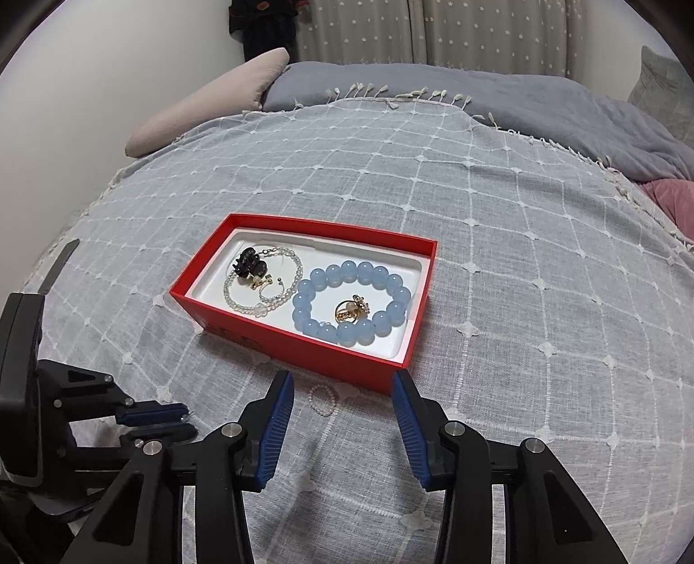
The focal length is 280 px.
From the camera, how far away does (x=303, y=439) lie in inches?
6.12

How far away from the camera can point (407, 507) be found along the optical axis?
0.118 m

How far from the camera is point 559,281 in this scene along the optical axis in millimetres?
213

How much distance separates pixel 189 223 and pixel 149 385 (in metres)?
0.239

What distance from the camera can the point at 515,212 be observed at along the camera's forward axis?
286mm

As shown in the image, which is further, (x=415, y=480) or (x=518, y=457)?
(x=415, y=480)

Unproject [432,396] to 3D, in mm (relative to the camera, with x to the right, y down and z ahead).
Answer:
(57, 75, 166)

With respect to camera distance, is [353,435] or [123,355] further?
[123,355]

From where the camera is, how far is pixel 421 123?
20.24 inches

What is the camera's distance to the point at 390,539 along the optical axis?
0.105 metres

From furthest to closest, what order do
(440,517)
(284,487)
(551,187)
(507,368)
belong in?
(551,187) → (507,368) → (284,487) → (440,517)

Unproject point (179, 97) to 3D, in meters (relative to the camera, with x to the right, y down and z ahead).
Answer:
(-1.040, -1.201, 1.234)

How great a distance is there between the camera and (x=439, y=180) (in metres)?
0.341

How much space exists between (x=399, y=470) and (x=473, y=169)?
1.245 feet

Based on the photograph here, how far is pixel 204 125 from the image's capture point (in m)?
0.672

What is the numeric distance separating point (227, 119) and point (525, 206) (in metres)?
0.793

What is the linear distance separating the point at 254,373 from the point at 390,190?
259 mm
